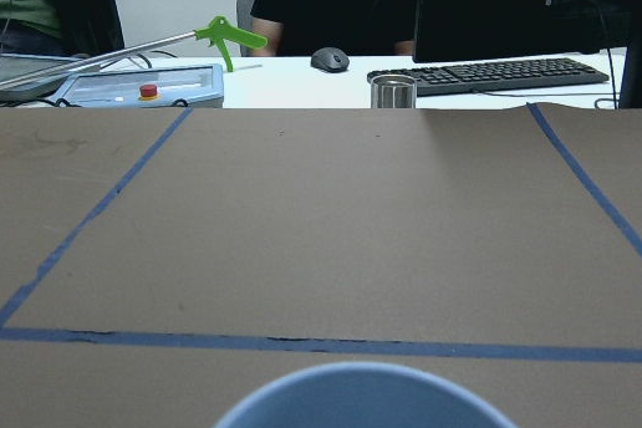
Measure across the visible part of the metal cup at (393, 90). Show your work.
Real size ≈ 5.5 cm
Edges: (371, 91), (416, 90)
Size in pixels = √((416 − 371)² + (91 − 90)²) = 45 px
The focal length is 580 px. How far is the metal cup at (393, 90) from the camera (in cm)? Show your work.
Distance from the camera = focal length × real size / size in pixels = 580 × 5.5 / 45 = 70.9 cm
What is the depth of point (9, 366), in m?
0.300
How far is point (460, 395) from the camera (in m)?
0.146
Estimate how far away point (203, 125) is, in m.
0.643
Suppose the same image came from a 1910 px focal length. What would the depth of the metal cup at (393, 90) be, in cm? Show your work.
Distance from the camera = focal length × real size / size in pixels = 1910 × 5.5 / 45 = 233.4 cm
